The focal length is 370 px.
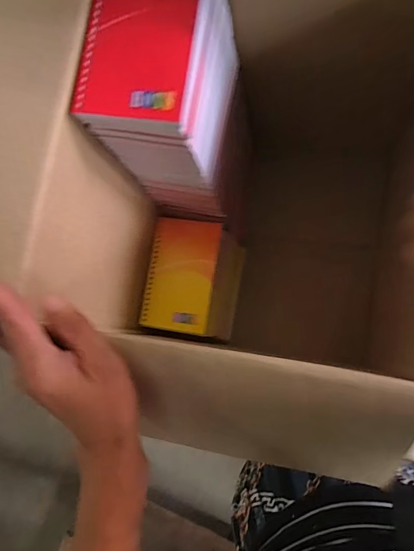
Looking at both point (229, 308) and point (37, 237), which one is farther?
point (229, 308)

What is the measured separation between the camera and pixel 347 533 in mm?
294

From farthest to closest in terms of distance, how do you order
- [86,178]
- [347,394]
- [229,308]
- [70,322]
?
[229,308], [86,178], [70,322], [347,394]

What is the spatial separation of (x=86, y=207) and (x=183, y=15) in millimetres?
158

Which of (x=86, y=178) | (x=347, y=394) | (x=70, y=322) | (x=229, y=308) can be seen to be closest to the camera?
(x=347, y=394)

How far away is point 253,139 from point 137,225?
204 millimetres

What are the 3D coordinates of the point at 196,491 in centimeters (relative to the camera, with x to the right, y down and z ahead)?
(-3.5, 76.5, 125.9)

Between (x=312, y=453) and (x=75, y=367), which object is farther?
(x=312, y=453)

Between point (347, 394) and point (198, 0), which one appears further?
point (198, 0)

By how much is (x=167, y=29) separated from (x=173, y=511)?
141.6cm

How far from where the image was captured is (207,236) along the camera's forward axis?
43.8cm

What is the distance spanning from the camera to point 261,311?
523 mm

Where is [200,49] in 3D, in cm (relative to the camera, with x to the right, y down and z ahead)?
(-0.3, -16.3, 28.5)

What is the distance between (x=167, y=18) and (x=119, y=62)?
0.148 feet

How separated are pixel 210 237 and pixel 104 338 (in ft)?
0.73

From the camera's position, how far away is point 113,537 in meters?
0.27

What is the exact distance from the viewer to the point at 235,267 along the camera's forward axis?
19.75 inches

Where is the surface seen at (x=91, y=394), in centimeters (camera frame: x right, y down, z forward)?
(-7.0, 7.4, 22.8)

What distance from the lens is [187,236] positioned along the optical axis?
0.45 meters

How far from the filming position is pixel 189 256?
1.453ft

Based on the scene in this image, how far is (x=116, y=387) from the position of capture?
0.774 feet

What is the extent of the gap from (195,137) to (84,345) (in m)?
0.18

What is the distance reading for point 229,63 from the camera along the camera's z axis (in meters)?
0.35
